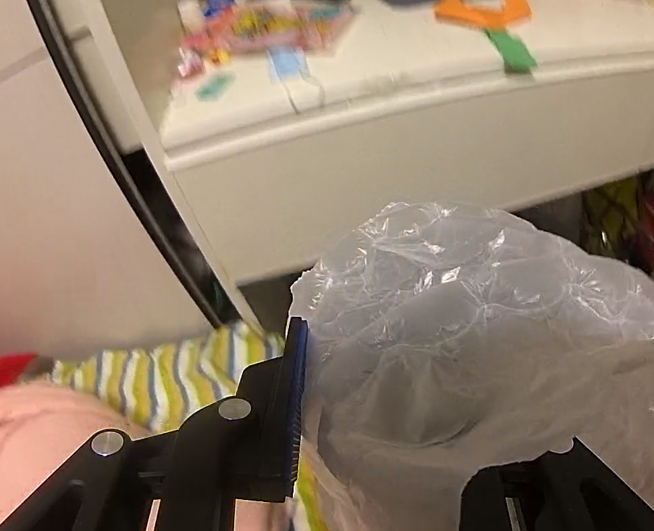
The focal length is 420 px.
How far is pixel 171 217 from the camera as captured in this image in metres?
0.500

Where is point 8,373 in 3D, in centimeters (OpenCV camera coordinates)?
(-54.5, 20.2, 54.4)

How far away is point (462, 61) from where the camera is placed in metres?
0.333

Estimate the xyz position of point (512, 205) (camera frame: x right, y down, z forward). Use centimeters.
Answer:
(22.0, -6.8, 45.3)

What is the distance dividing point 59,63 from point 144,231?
0.227 m

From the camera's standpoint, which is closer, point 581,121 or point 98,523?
point 98,523

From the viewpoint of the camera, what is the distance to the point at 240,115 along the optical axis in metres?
0.336

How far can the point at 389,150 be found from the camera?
0.366 meters

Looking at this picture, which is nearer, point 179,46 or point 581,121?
point 581,121

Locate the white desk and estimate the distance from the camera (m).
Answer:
(402, 123), 0.347 m

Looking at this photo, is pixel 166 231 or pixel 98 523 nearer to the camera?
pixel 98 523

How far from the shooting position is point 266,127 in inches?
13.49

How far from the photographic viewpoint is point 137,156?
437 millimetres

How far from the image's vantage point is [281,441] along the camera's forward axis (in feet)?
0.245

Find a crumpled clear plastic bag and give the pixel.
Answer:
(477, 353)

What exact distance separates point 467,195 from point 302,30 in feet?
0.880

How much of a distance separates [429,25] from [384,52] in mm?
92

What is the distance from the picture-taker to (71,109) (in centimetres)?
33.2

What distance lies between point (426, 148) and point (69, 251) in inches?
17.57
